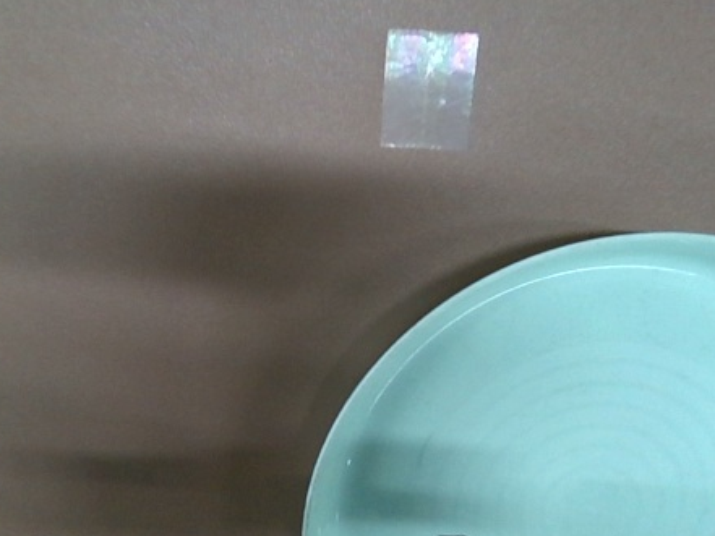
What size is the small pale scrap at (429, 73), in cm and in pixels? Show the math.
Real size: about 3.0 cm
Opposite edges: (426, 147), (432, 31)
Size in pixels = sqrt((432 - 426)^2 + (147 - 31)^2) = 116 px
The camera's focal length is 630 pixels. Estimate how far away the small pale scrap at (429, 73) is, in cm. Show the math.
Depth = focal length * real size / size in pixels = 630 * 3.0 / 116 = 16.3 cm
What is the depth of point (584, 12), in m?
0.161
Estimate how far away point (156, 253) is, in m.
0.180
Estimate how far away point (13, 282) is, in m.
0.182
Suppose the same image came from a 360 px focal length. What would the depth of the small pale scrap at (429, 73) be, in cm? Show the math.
Depth = focal length * real size / size in pixels = 360 * 3.0 / 116 = 9.3 cm
